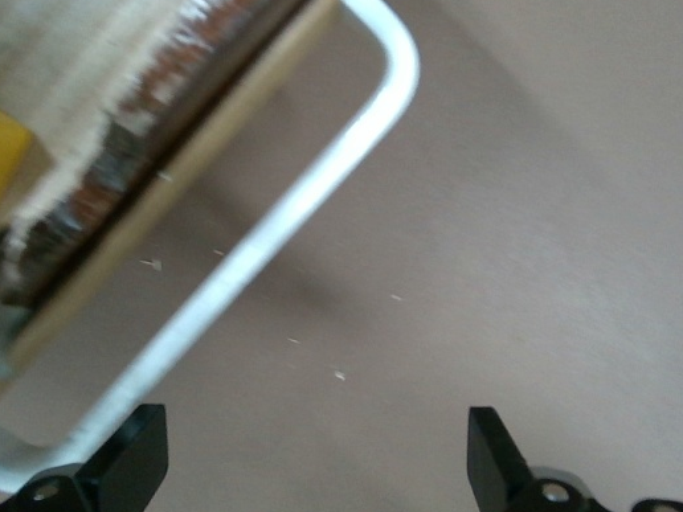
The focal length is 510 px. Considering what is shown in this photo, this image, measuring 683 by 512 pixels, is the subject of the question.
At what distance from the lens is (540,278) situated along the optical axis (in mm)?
288

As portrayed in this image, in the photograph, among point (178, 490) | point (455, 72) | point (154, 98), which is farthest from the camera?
point (178, 490)

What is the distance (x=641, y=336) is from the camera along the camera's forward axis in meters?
0.29

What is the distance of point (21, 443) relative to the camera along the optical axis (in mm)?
149

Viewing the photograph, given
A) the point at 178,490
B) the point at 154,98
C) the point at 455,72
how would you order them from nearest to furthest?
the point at 154,98
the point at 455,72
the point at 178,490

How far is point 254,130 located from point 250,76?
0.541ft

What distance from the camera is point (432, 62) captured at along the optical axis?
271 mm

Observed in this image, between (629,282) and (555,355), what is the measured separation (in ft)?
0.19

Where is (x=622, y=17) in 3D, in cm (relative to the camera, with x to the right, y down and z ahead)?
(15.2, -12.9, 26.9)

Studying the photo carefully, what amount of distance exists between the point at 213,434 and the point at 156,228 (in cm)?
12.2

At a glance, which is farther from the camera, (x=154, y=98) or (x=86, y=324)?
(x=86, y=324)

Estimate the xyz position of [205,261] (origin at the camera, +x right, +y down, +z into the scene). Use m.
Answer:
(-0.075, 0.003, 0.284)

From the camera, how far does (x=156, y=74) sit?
0.320 feet

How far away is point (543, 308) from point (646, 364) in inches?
2.79

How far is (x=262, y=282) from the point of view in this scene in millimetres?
286

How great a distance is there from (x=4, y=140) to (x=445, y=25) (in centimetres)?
21.4

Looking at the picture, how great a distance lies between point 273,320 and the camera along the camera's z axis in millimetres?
289

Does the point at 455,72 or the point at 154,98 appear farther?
the point at 455,72

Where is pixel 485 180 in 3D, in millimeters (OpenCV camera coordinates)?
(79, -42, 280)

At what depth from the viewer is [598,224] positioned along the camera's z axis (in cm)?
28.4

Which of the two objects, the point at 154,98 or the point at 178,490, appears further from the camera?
the point at 178,490

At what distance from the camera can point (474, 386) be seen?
0.30 metres

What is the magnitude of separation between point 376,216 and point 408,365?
8.7cm
